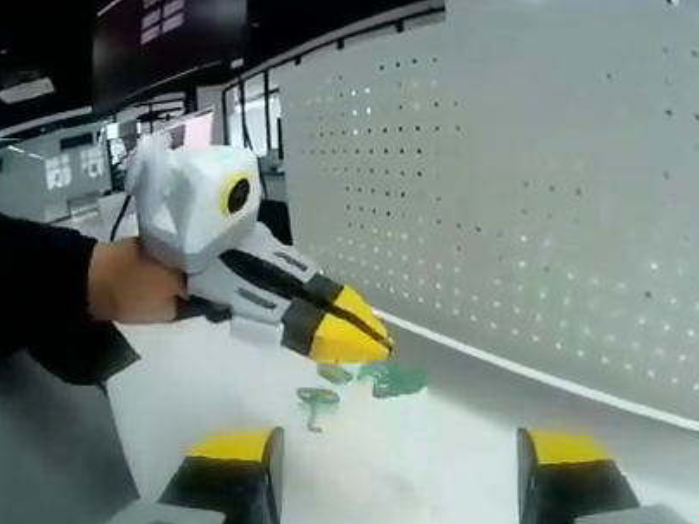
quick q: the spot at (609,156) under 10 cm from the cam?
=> No.
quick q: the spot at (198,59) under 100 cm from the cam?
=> Yes.
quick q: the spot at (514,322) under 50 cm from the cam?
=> Yes.
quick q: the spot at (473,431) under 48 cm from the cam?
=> Yes.
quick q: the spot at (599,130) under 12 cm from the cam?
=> No.
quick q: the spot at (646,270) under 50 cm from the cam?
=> Yes.
